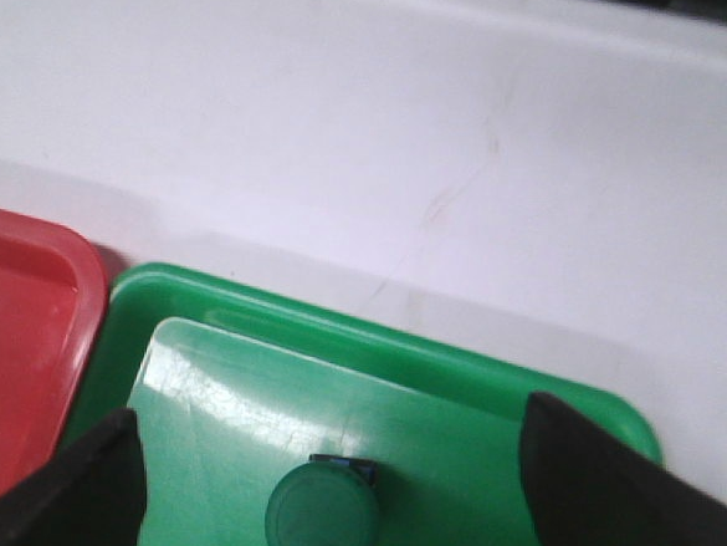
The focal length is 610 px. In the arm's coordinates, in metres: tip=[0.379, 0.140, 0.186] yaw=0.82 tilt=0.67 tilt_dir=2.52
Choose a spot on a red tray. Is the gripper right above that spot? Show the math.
Red tray: at (19, 282)
Spot straight below the gripper: (378, 460)
Gap right in the picture ~ -0.179 m
Gap up in the picture ~ 0.090 m
Picture right, in the arm's axes = (cos(yaw), sin(yaw)) = (cos(0.82), sin(0.82)) = (0.682, 0.731)
Picture up, in the arm's axes = (-sin(yaw), cos(yaw)) = (-0.731, 0.682)
Move = gap right * picture right + gap up * picture up = -0.179 * (0.682, 0.731) + 0.090 * (-0.731, 0.682) = (-0.188, -0.069) m
Target = tip + move = (0.379, 0.140) + (-0.188, -0.069) = (0.191, 0.071) m
Length of the move = sqrt((-0.188)**2 + (-0.069)**2) = 0.200 m
Lined up (within 0.02 m)? 0.200 >= 0.02, so no
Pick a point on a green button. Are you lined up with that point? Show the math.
Green button: at (322, 513)
Spot straight below the gripper: (378, 460)
Gap right in the picture ~ -0.016 m
Gap up in the picture ~ -0.016 m
Picture right, in the arm's axes = (cos(yaw), sin(yaw)) = (cos(0.82), sin(0.82)) = (0.682, 0.731)
Picture up, in the arm's axes = (-sin(yaw), cos(yaw)) = (-0.731, 0.682)
Move = gap right * picture right + gap up * picture up = -0.016 * (0.682, 0.731) + (-0.016) * (-0.731, 0.682) = (0.001, -0.023) m
Target = tip + move = (0.379, 0.140) + (0.001, -0.023) = (0.380, 0.117) m
Length of the move = sqrt(0.001**2 + (-0.023)**2) = 0.023 m
Lined up (within 0.02 m)? 0.023 >= 0.02, so no
